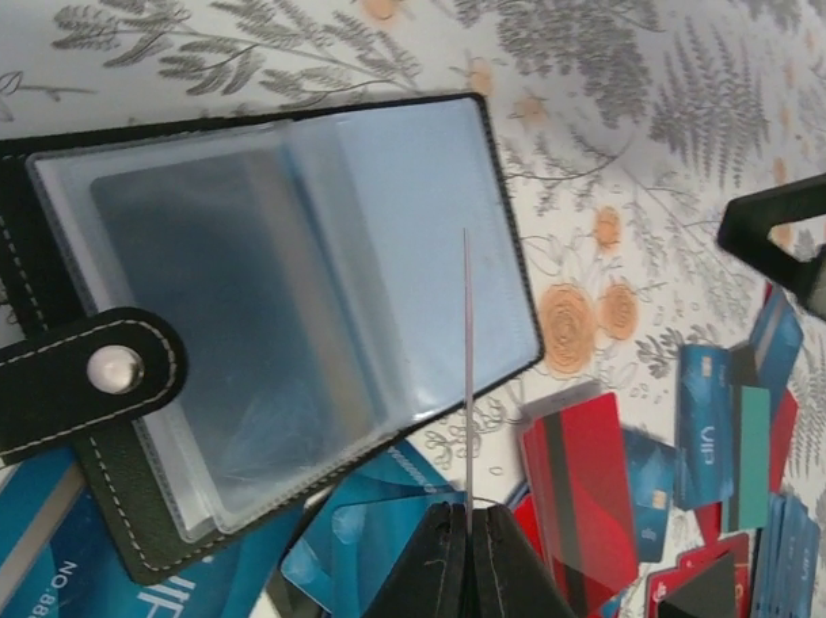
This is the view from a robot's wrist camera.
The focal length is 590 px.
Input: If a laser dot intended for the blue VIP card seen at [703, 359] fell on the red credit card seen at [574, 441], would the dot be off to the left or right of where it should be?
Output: left
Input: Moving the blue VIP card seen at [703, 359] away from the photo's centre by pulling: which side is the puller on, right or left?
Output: right
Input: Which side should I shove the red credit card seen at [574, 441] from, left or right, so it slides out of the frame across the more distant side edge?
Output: right
